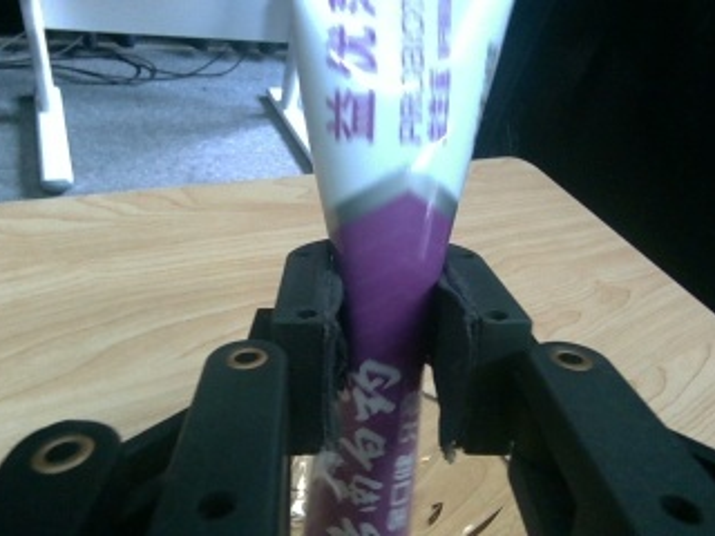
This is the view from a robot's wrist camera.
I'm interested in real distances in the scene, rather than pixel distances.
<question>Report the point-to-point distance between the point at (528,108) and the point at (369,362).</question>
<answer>1553 mm</answer>
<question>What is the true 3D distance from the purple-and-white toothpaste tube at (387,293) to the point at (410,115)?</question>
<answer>31 mm</answer>
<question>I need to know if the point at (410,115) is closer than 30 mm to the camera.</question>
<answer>no</answer>
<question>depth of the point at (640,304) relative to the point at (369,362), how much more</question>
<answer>293 mm</answer>
